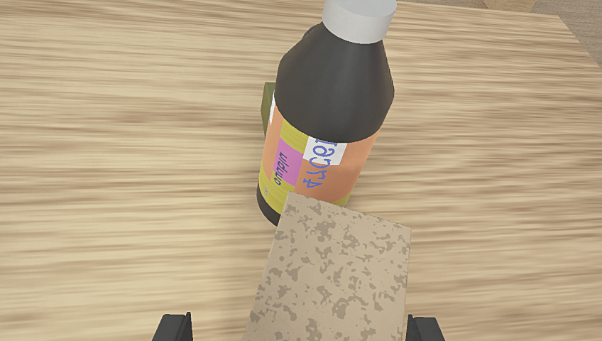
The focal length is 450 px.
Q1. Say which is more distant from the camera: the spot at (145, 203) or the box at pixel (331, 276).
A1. spot at (145, 203)

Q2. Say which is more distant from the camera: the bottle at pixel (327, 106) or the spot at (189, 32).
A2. spot at (189, 32)

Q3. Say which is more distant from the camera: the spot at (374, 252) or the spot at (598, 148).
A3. spot at (598, 148)

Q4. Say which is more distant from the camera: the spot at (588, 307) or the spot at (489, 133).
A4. spot at (489, 133)

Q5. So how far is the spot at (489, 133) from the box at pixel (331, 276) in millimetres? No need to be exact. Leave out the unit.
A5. 260

